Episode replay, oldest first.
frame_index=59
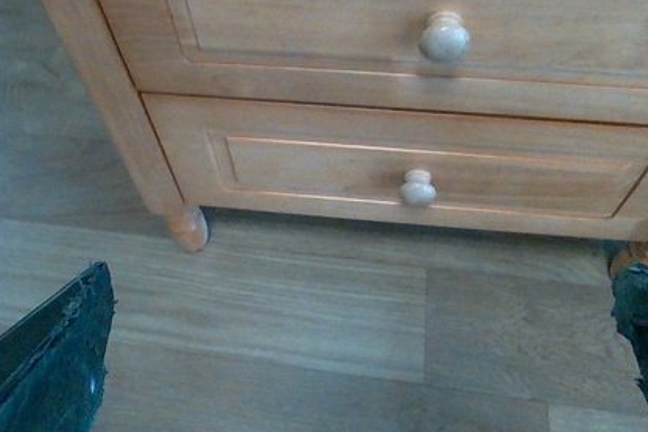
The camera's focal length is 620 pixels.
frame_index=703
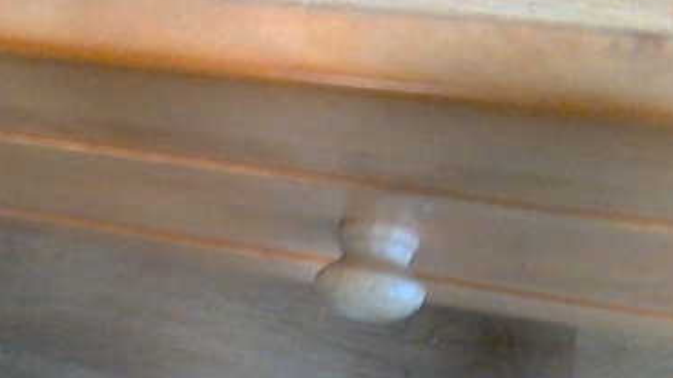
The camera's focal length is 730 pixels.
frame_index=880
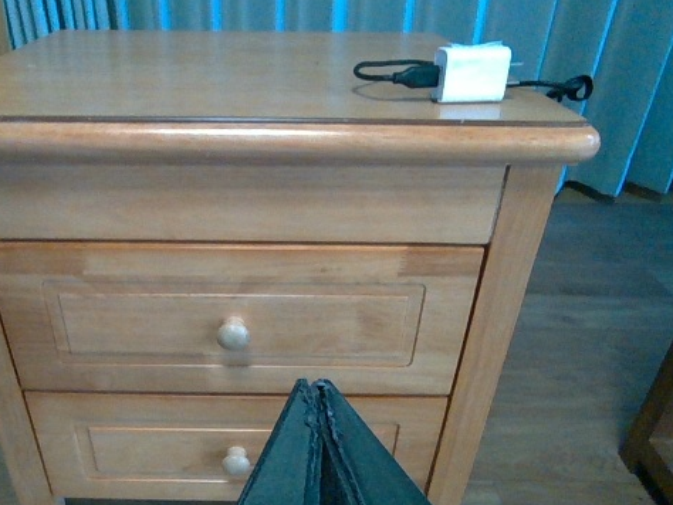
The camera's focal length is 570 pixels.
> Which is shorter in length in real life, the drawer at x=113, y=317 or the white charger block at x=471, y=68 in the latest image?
the white charger block
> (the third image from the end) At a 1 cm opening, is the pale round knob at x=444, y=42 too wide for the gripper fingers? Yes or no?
yes
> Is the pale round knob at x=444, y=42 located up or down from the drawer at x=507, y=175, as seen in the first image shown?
up
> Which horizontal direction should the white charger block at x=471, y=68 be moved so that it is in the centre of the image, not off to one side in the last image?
left
